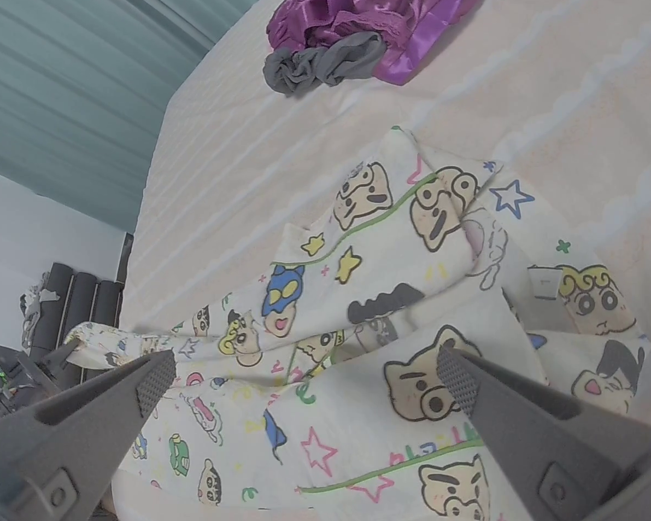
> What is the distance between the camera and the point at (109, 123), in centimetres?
Roughly 127 cm.
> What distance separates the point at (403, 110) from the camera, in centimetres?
Roughly 23 cm.
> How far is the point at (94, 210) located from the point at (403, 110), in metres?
Roughly 2.36 m.
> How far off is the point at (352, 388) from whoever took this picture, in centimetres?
Roughly 14 cm.
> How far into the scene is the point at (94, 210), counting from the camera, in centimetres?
Roughly 171 cm.
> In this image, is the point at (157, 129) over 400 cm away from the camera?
No.
